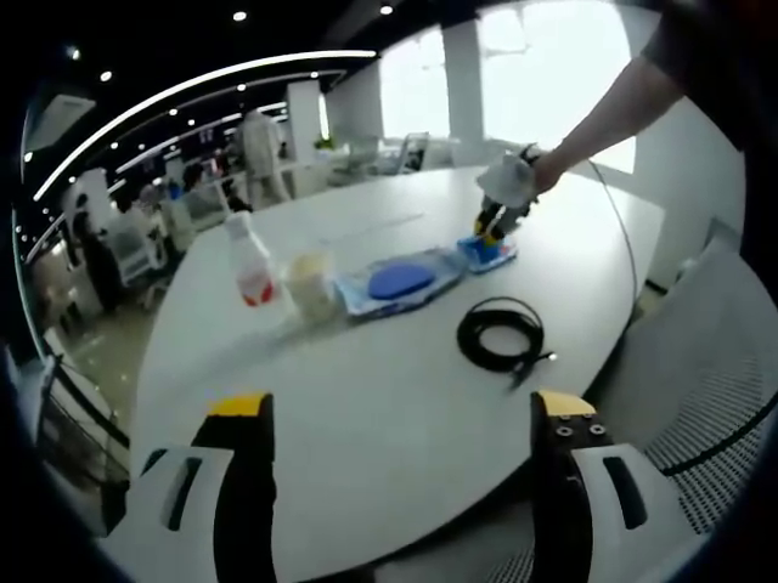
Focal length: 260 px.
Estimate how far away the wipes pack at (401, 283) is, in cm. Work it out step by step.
True size ≈ 20.3 cm
Edge pixels: (342, 297), (466, 269)
Size in the image = √((466 - 342)² + (297 - 269)²) = 127 px
Depth = focal length · true size / size in the image = 260 · 20.3 / 127 = 41.6 cm
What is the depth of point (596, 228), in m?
0.587
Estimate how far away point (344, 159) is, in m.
2.961
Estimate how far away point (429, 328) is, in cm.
33.2
